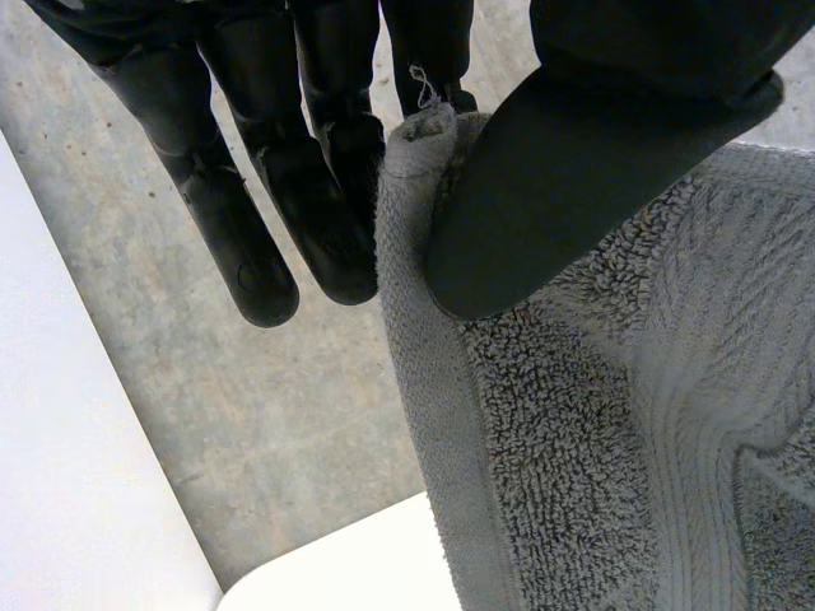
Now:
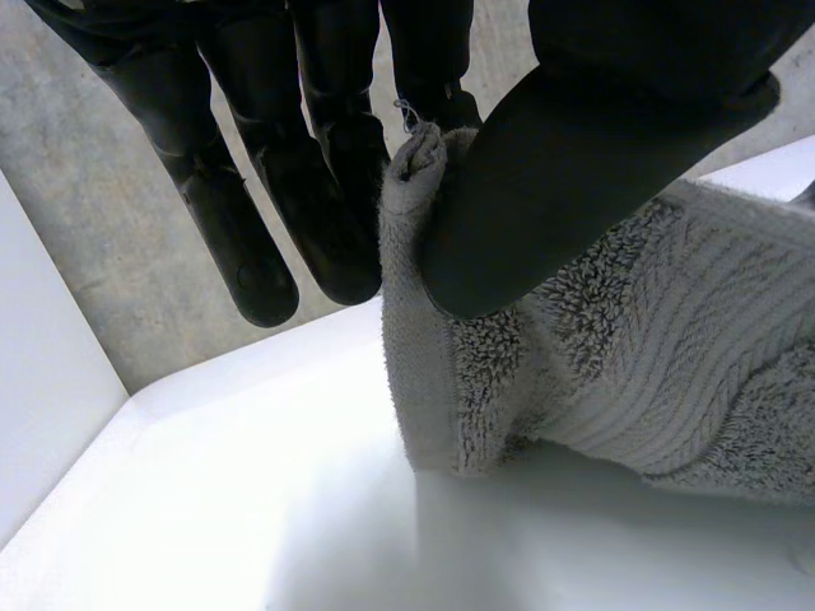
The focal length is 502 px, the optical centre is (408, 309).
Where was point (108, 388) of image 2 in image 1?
[202, 584]
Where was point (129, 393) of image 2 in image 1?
[222, 590]
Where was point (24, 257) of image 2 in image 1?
[136, 464]
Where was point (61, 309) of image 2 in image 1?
[164, 510]
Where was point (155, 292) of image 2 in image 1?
[249, 481]
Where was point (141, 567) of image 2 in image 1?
out of view
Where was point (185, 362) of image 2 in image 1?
[276, 550]
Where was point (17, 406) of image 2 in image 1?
out of view
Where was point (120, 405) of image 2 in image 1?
[215, 605]
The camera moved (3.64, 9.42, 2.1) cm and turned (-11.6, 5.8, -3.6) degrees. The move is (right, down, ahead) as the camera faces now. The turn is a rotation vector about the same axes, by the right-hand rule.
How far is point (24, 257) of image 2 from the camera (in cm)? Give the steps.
Match in image 1: (136, 464)
Lens distortion: small
Corrected for the turn = (136, 464) rotated by (11.6, -5.8, 3.6) degrees = (72, 345)
Parallax in y = 345 - 257 = 88 px
Pixels from centre = 345 - 309 = 36 px
Depth = (focal length * move down - pixels from centre * move ahead) / parallax = (502 * 9.42 - 36 * 2.1) / 88 = (4728.84 - 75.6) / 88 = 4653.24 / 88 = 52.9 cm
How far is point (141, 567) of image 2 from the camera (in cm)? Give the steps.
Match in image 1: out of view, so can't triangulate
Depth: about 27.9 cm
